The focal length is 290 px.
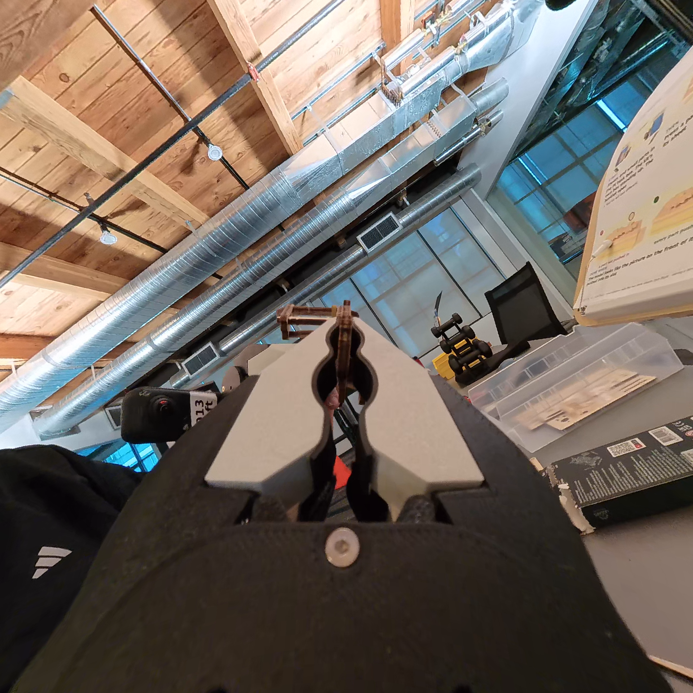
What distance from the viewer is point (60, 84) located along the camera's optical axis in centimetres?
179.0

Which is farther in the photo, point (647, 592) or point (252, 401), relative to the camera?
point (647, 592)

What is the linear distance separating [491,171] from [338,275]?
276.1cm

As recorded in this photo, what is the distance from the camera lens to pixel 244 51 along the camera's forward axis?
1.912 meters

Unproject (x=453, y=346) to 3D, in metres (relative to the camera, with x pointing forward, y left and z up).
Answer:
(1.326, -0.488, 0.001)

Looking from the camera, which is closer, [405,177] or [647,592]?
[647,592]

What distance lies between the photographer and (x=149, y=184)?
2388 millimetres

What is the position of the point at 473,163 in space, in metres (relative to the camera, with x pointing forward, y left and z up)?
(4.547, -1.984, 2.859)

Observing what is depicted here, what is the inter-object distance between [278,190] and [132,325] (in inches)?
85.95

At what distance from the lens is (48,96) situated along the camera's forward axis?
175.5cm

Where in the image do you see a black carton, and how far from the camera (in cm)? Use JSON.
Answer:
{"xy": [630, 476], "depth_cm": 28.9}

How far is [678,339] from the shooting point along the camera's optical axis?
0.545 metres

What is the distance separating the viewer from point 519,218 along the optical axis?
482.4 centimetres

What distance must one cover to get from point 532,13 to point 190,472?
13.399 ft

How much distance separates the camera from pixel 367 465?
0.247 ft

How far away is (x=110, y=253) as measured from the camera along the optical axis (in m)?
3.038

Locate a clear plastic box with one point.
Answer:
(574, 382)

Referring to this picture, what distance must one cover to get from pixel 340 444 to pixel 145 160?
4356 mm

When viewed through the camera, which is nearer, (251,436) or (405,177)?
(251,436)
